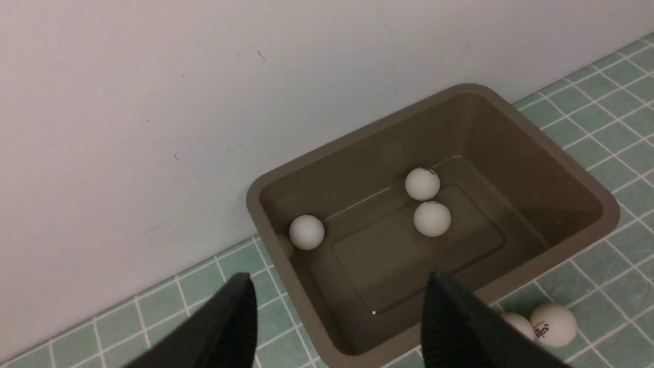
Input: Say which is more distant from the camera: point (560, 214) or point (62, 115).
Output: Point (560, 214).
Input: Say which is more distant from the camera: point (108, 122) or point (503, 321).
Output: Point (108, 122).
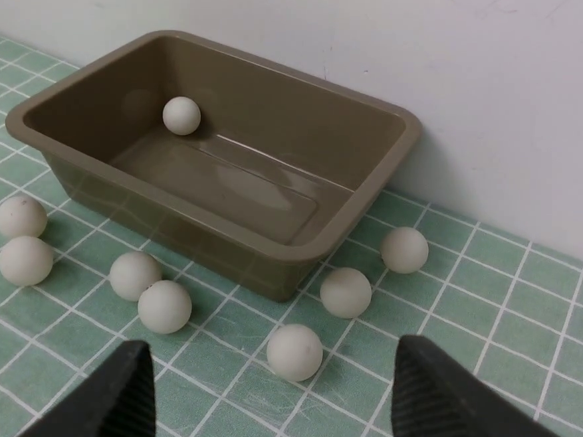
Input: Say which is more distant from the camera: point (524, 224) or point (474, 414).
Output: Point (524, 224).
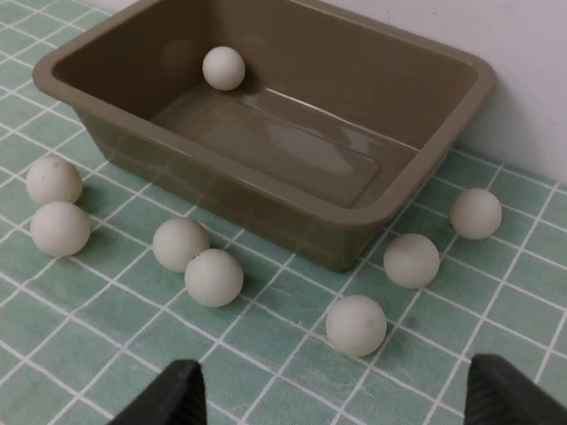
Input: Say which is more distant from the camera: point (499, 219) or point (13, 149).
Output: Point (13, 149).
